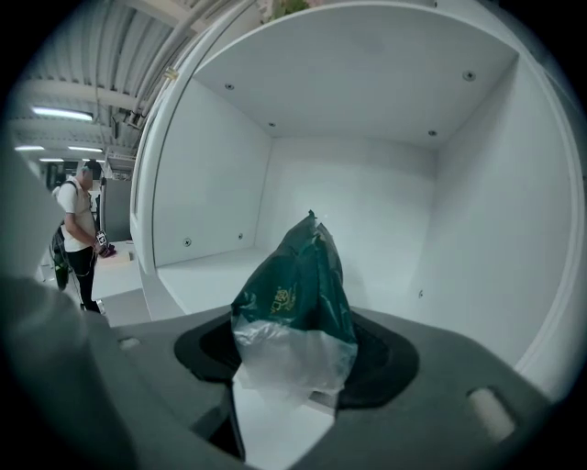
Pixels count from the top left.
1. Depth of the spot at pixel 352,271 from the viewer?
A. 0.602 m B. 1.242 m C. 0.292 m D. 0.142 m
C.
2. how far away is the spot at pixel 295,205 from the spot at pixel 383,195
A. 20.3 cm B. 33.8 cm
A.
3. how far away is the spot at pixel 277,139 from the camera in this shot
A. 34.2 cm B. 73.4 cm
A.
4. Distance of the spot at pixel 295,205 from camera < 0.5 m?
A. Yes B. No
A.
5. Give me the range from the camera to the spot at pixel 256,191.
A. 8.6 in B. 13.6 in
B.
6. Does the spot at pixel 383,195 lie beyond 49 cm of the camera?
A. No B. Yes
A.
